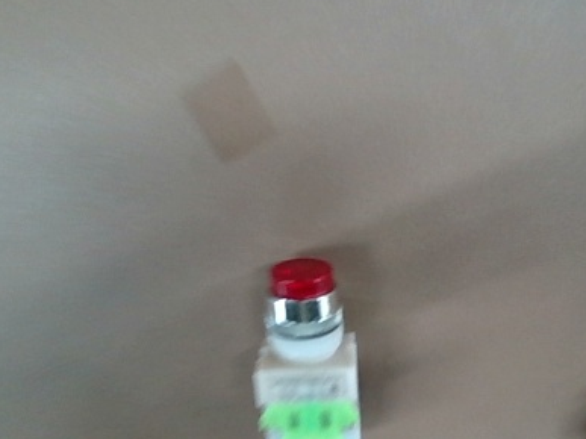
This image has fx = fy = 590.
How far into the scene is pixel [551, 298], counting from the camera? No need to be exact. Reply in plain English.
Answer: Pixel [551, 298] sits about 22 cm away.
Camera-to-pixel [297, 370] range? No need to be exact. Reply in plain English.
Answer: 21 cm from the camera.
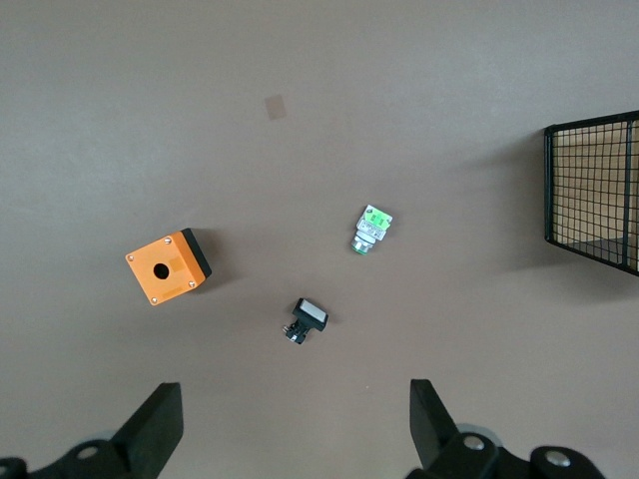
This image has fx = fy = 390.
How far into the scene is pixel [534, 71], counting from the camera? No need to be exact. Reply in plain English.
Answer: Pixel [534, 71] sits about 49 cm away.
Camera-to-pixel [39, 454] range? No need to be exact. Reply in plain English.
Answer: 65 cm from the camera.
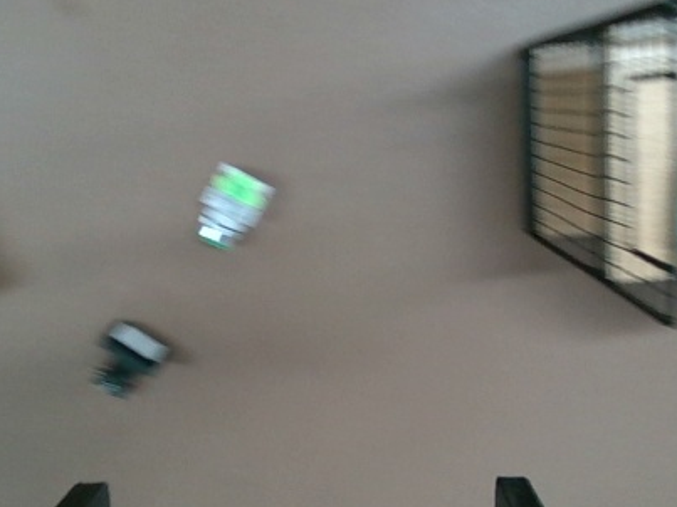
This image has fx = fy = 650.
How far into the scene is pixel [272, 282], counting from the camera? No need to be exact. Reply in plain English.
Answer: Pixel [272, 282] sits about 57 cm away.
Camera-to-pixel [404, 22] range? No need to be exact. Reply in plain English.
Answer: 52 cm from the camera.
